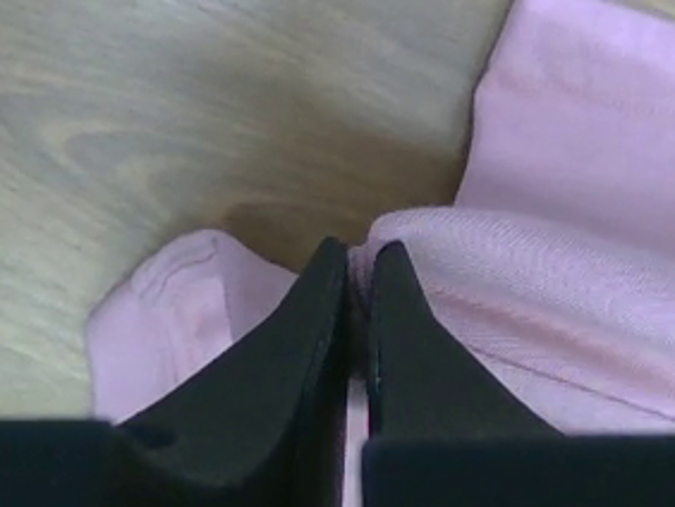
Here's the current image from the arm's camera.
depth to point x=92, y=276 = 9.9 inches
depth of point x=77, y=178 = 9.7 inches
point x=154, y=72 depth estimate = 9.5 inches
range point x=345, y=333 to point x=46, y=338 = 6.7 inches
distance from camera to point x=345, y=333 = 4.1 inches
